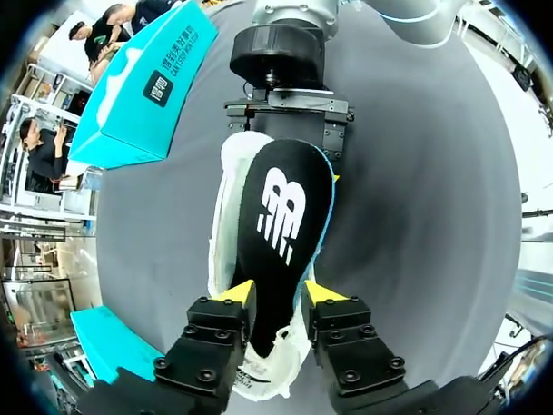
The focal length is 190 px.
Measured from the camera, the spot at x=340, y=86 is 222 mm away.
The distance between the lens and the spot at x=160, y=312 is 268 mm.
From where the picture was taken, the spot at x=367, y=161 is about 205 mm away.
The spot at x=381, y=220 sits 195 mm from the camera.
